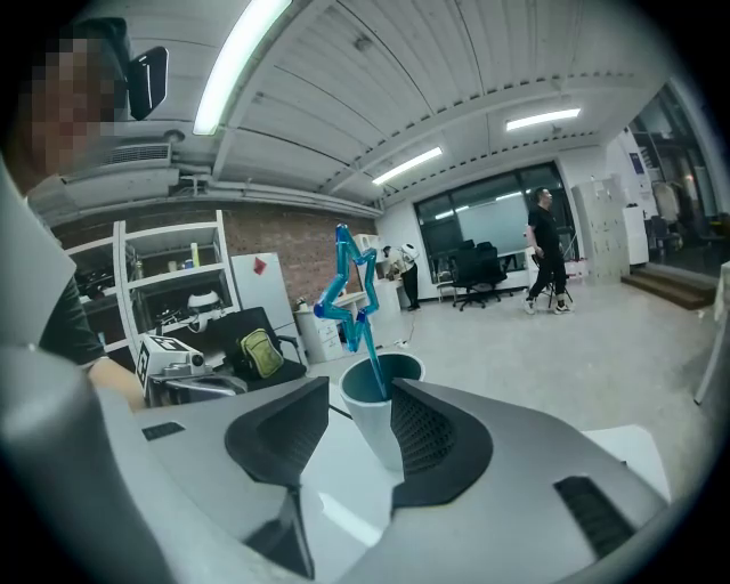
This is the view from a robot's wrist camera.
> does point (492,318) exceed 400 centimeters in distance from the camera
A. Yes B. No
B
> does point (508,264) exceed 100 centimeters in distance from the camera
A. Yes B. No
A
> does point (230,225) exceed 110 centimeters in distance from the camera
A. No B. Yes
B
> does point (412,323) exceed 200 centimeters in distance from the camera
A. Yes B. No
A
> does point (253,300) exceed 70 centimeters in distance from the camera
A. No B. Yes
B
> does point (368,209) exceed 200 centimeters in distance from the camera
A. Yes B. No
A
